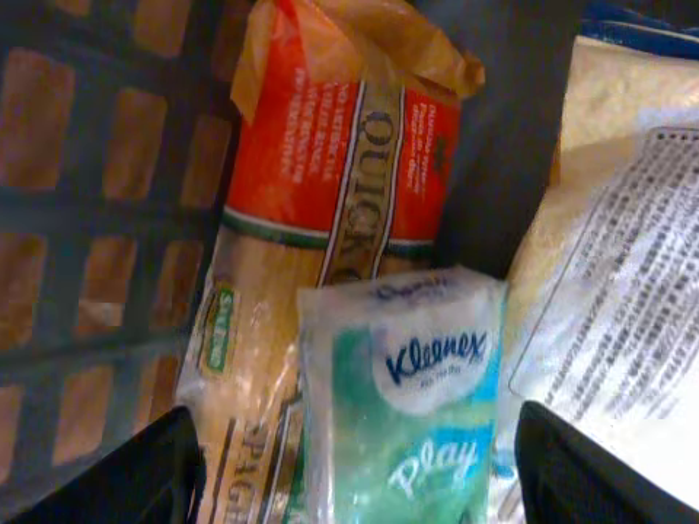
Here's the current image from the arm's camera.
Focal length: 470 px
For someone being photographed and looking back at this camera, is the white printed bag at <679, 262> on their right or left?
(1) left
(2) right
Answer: (1)
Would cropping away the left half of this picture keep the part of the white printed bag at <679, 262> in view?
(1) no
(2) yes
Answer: (2)
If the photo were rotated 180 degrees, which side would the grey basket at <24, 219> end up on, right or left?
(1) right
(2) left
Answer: (1)
